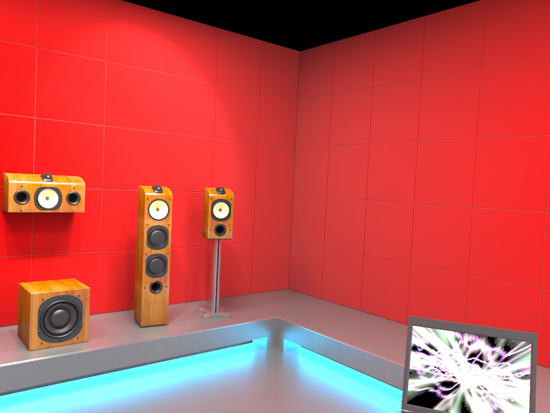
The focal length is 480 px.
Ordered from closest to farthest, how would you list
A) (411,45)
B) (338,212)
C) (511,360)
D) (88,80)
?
(511,360), (88,80), (411,45), (338,212)

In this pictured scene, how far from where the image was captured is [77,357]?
9.68 ft

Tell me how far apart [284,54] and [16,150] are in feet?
8.81

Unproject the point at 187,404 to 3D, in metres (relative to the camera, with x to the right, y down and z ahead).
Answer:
(-0.53, 1.19, 2.87)

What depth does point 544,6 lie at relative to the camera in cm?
311

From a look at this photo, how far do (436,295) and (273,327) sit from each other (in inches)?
52.4

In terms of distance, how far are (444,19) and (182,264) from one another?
296 cm

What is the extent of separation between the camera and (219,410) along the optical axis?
2815 millimetres

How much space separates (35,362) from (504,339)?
259 cm

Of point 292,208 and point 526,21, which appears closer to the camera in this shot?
point 526,21

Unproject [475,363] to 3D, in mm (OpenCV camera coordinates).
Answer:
(556, 434, 1319)

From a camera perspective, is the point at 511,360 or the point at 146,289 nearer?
the point at 511,360

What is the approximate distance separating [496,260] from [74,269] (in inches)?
123

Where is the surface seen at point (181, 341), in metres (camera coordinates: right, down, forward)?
(-0.67, 0.97, 3.40)

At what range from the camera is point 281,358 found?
3704 millimetres

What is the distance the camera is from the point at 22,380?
276 cm

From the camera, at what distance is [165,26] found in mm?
4015

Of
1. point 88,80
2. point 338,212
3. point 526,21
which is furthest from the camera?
point 338,212

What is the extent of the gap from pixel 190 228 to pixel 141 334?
117 cm

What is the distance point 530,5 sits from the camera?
3178 mm

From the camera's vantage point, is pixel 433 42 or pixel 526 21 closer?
pixel 526 21

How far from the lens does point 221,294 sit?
4540 millimetres

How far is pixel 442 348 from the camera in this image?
1.36m
